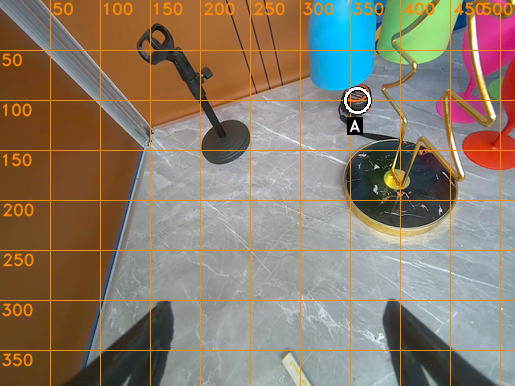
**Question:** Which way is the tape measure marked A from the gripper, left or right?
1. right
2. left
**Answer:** 1.

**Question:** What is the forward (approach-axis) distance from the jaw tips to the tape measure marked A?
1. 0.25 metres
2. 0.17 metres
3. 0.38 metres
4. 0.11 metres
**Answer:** 3.

